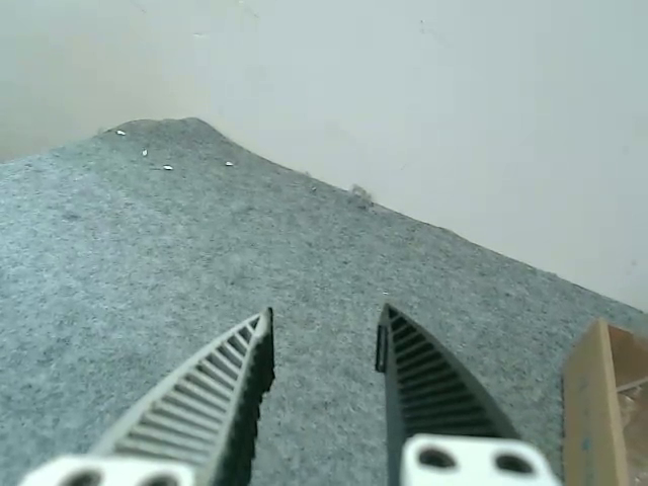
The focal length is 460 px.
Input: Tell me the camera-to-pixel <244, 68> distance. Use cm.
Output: 52.0 centimetres
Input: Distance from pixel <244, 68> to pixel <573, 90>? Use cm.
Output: 33.6 centimetres
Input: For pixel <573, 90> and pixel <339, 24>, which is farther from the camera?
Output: pixel <339, 24>
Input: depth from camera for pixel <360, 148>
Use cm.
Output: 49.6 centimetres
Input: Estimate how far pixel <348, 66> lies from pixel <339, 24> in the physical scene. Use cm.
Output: 4.0 centimetres
